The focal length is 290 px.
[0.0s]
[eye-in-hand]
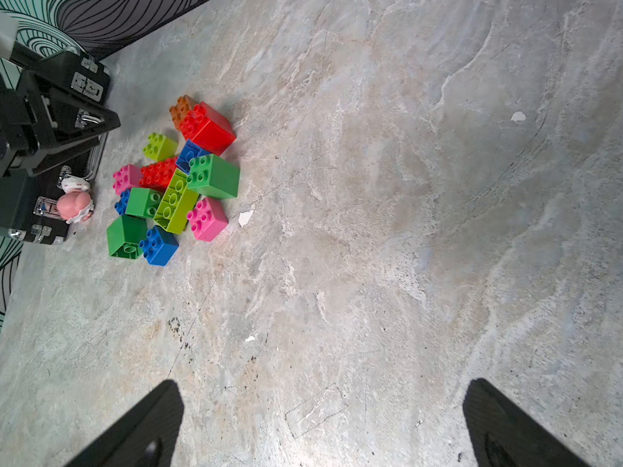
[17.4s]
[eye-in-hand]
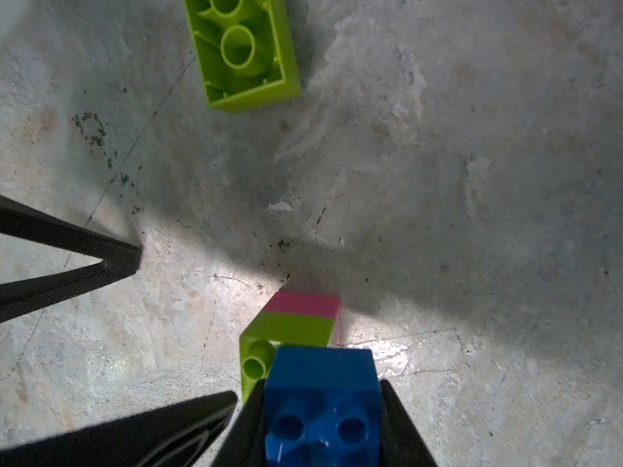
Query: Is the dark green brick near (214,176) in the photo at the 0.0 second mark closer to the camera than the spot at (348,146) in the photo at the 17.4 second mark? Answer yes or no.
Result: no
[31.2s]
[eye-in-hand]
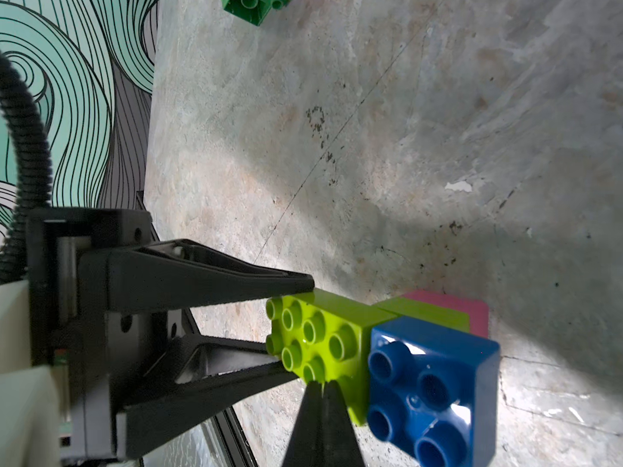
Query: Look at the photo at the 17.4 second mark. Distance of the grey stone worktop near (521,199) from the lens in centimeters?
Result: around 10.8 cm
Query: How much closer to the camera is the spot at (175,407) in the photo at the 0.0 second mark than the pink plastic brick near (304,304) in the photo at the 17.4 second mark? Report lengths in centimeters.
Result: 3.1 cm
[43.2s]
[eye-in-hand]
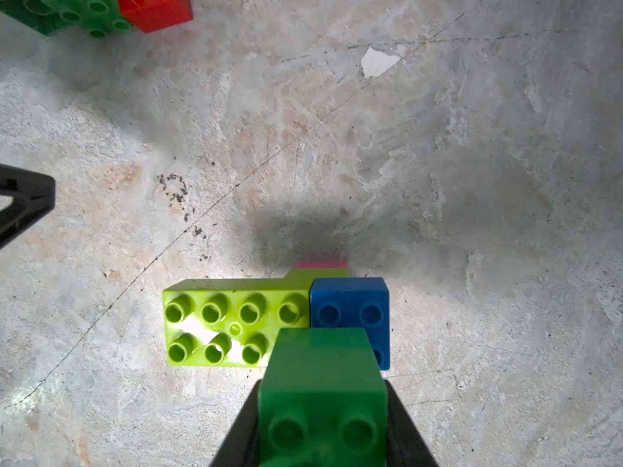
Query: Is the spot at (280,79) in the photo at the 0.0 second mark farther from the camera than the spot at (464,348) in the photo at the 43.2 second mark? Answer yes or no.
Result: yes
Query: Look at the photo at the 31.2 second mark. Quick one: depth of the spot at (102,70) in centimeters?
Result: around 51.1 cm
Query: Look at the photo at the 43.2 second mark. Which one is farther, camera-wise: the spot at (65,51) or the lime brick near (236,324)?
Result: the spot at (65,51)
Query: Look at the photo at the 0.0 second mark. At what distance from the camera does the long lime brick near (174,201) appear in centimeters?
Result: around 34.8 cm
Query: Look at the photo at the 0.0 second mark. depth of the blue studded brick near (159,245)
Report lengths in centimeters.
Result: around 33.8 cm
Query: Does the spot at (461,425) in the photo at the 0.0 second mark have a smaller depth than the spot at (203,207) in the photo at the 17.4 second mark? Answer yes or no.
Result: no
